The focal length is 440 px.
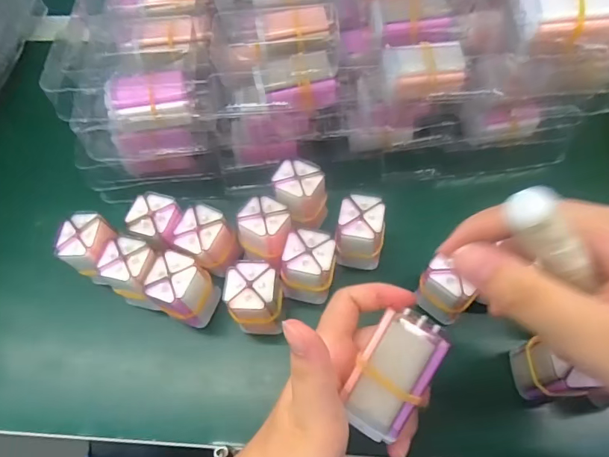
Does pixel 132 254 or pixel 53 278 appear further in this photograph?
pixel 53 278

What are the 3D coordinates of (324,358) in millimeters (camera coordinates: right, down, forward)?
(9, 59, 197)

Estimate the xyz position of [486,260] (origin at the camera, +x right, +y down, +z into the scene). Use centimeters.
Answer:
(7.0, 1.2, 16.9)

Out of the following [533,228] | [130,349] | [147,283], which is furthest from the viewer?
[130,349]

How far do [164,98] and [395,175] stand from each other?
201 mm

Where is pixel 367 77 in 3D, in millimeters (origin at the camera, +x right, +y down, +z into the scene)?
(51, -122, 352)

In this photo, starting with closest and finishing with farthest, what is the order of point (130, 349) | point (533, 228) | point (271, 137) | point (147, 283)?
point (533, 228) < point (147, 283) < point (130, 349) < point (271, 137)

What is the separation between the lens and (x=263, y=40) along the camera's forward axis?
32.8cm

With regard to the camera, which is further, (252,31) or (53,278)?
(53,278)

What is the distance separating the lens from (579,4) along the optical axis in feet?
0.873

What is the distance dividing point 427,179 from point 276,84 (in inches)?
6.35

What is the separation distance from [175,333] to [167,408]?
0.052 m

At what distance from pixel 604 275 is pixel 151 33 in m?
0.331

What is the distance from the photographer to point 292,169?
0.326 m

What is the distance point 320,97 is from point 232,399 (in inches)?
8.74

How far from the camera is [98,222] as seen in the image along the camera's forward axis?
0.314 meters

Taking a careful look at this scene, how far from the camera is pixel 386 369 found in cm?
21.0

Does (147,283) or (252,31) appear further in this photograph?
(252,31)

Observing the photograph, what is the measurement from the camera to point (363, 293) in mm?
256

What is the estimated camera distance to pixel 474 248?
17.2cm

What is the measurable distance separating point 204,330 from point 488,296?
8.75 inches

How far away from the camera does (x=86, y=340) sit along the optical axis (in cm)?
33.6

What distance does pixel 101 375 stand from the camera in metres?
0.323
